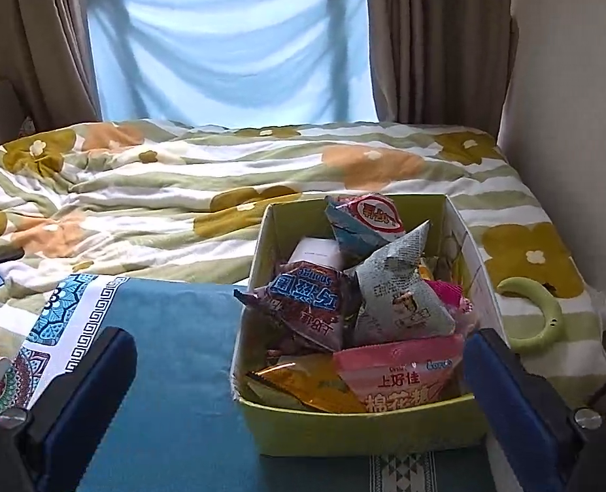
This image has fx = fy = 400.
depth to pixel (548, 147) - 1.07 metres.
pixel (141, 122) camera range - 1.38 metres.
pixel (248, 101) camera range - 1.57 metres.
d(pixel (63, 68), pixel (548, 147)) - 1.80 metres.
